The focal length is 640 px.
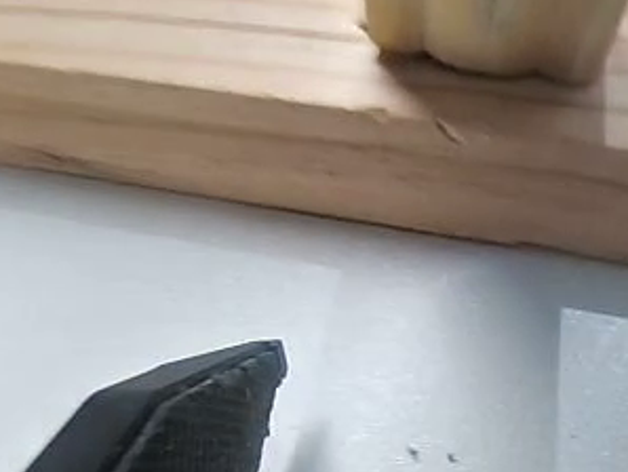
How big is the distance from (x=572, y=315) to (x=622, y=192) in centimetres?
2.2

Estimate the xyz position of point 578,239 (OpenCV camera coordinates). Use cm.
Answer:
(4.6, 0.0, 10.6)

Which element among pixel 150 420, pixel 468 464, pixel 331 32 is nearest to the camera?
pixel 150 420

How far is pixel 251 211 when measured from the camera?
13.1cm

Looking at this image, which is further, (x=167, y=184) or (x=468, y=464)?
(x=167, y=184)

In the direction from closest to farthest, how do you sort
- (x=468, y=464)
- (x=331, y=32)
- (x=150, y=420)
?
(x=150, y=420)
(x=468, y=464)
(x=331, y=32)

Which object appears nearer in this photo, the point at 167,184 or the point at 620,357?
the point at 620,357

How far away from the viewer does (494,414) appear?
94mm

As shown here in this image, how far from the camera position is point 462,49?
0.100m

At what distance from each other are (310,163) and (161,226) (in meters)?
0.034

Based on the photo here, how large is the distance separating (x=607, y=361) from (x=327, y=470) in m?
0.047

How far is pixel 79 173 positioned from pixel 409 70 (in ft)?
0.236

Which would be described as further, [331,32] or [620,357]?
[331,32]

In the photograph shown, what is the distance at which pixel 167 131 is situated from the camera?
12.4cm

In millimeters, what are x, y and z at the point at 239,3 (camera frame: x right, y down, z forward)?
(-12, -41, 125)

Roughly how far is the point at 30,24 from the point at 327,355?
0.078 meters

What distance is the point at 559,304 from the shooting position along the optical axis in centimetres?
10.3

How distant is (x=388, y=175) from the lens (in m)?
0.112

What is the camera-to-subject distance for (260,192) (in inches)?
5.04

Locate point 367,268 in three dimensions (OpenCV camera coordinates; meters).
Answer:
(0.010, 0.006, 0.117)

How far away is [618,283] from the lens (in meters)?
0.103

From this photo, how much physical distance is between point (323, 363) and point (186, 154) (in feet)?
0.155

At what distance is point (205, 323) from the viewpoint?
0.386 ft
